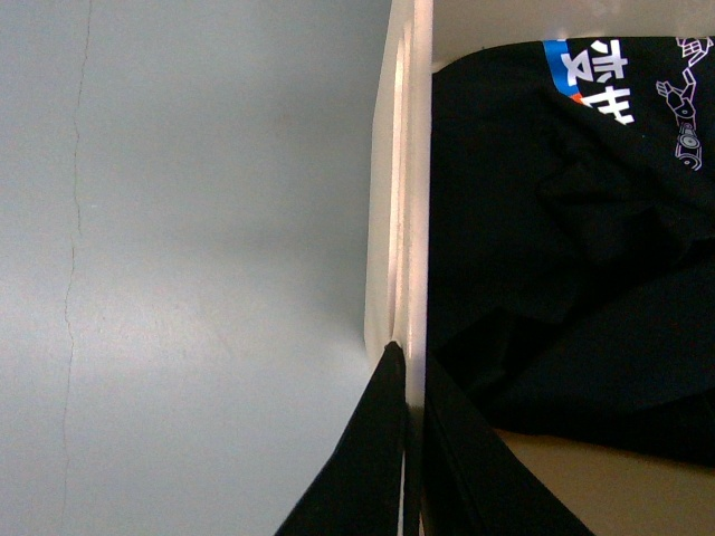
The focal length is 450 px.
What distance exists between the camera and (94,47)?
0.297m

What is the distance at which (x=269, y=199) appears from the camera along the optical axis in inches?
11.90

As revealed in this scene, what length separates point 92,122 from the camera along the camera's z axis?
0.976 ft

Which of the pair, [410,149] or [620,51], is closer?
[410,149]

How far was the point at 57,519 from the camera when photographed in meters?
0.292

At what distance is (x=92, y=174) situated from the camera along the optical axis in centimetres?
29.7

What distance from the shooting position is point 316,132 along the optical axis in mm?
303

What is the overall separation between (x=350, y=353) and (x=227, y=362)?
0.083 meters

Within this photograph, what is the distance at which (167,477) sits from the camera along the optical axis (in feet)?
0.980

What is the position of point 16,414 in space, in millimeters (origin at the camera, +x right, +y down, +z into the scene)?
(-226, 93, 293)

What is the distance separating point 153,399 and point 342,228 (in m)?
0.172

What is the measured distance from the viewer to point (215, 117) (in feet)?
0.987

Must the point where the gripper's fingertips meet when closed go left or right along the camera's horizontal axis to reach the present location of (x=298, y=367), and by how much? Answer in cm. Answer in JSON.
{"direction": "left", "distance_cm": 5.0}

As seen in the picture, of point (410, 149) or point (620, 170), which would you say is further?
point (620, 170)

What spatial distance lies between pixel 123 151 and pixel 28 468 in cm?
22.0

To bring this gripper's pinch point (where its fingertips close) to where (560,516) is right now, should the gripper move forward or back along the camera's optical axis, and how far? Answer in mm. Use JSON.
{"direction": "back", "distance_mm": 44}

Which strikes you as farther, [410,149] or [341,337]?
[341,337]

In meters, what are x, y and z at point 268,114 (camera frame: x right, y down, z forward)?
(-0.060, -0.109, 0.302)

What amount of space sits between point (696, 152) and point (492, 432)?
27.8 centimetres

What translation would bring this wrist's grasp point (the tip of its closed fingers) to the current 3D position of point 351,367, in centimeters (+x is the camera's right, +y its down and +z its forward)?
(-1.4, 4.5, 20.3)

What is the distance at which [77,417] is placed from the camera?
29.5 cm

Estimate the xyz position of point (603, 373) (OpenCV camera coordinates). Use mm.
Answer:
(140, 56, 250)

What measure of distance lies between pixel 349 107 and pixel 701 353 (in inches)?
10.22

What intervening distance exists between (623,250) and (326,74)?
220mm

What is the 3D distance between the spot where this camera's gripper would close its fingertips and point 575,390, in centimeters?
19.3
